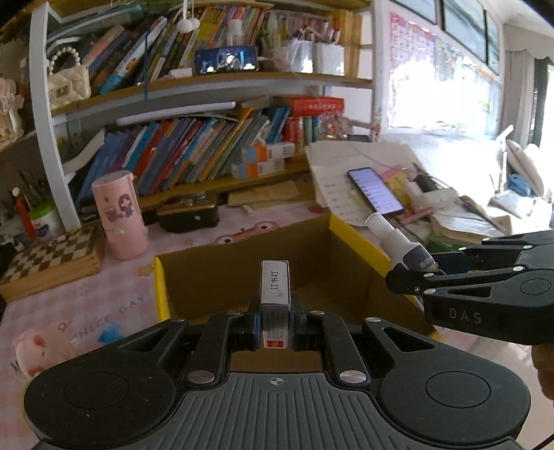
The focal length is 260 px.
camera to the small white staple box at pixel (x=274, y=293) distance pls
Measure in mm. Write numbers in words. One hundred twenty-four millimetres.
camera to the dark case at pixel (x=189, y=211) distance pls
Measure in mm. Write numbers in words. Five hundred twenty-one millimetres.
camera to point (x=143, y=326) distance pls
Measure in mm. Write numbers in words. Three hundred twenty-six millimetres.
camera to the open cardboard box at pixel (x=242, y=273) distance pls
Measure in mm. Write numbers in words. Three hundred thirty-three millimetres.
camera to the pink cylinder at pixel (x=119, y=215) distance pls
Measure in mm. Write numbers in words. Four hundred twelve millimetres.
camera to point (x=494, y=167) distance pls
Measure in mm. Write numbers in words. One thousand six hundred twenty-two millimetres.
